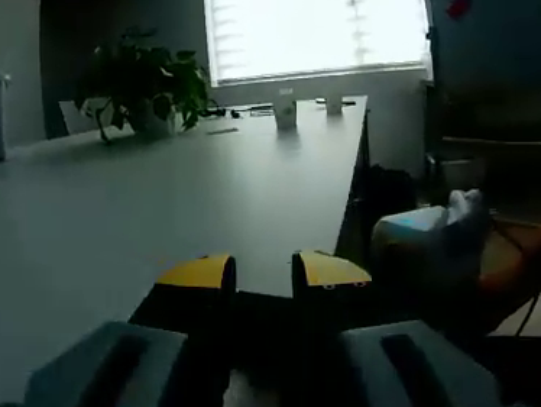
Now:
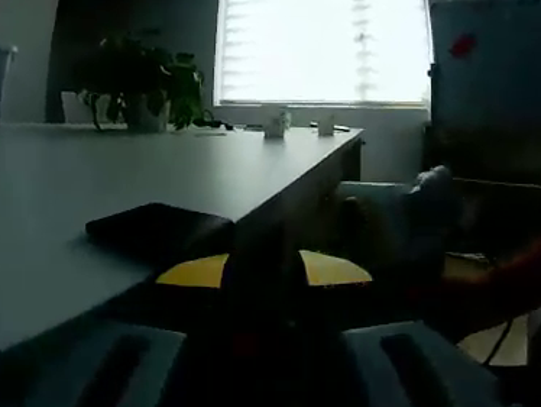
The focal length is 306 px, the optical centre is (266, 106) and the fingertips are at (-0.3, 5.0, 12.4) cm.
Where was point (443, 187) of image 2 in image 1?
[478, 218]
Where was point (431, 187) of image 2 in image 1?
[469, 220]
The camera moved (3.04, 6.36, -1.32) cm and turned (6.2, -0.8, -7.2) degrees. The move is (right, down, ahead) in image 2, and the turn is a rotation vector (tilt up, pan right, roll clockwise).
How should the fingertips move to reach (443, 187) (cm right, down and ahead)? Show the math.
Same point in image 1: (478, 218)
Lens distortion: too large to triangulate
Depth ≈ 15.6 cm
Right of the camera ≈ 10.6 cm
Down from the camera ≈ 4.9 cm
From the fingertips = (right, down, depth) - fingertips = (10.6, 4.9, 15.6) - (-0.3, 5.0, 12.4) = (10.9, -0.1, 3.2) cm
Between the fingers? no
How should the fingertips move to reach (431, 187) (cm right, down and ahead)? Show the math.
Same point in image 1: (469, 220)
Lens distortion: too large to triangulate
Depth ≈ 15.7 cm
Right of the camera ≈ 9.8 cm
Down from the camera ≈ 4.8 cm
From the fingertips = (right, down, depth) - fingertips = (9.8, 4.8, 15.7) - (-0.3, 5.0, 12.4) = (10.1, -0.2, 3.3) cm
Between the fingers? no
